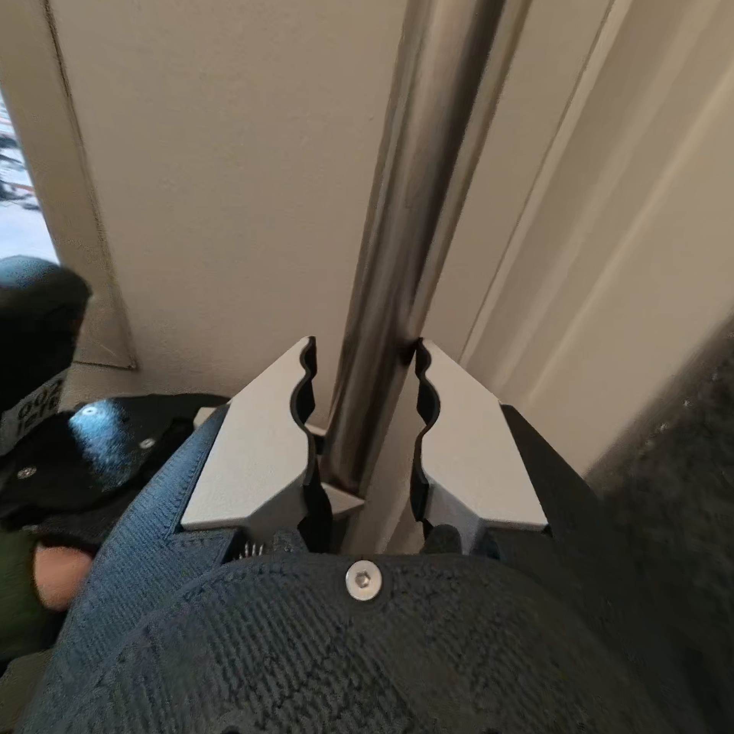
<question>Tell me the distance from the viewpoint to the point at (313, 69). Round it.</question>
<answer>Around 13 cm.</answer>
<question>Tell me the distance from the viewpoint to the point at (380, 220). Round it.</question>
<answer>Around 10 cm.</answer>
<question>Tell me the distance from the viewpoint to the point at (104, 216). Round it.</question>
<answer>Around 15 cm.</answer>
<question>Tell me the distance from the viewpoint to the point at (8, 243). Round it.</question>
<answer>Around 135 cm.</answer>
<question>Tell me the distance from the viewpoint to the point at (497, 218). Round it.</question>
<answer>Around 16 cm.</answer>
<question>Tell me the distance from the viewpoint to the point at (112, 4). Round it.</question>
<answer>Around 12 cm.</answer>
